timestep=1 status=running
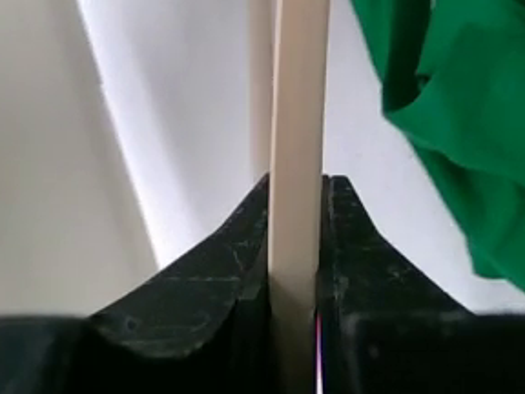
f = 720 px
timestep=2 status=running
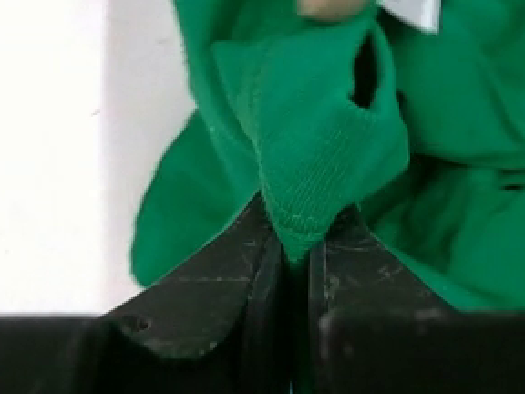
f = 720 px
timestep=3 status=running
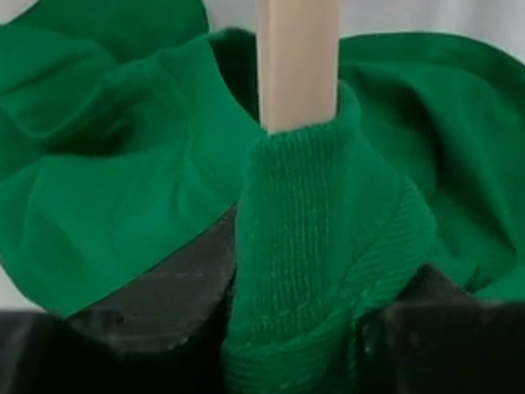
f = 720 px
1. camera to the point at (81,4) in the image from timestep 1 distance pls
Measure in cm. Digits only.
67.0
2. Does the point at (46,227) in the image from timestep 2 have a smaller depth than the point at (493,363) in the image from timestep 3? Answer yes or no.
No.
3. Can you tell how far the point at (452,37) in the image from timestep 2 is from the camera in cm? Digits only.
20.8
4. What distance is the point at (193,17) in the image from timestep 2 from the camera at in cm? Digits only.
26.8
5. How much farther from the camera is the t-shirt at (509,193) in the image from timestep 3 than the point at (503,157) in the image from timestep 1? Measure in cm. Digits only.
11.9
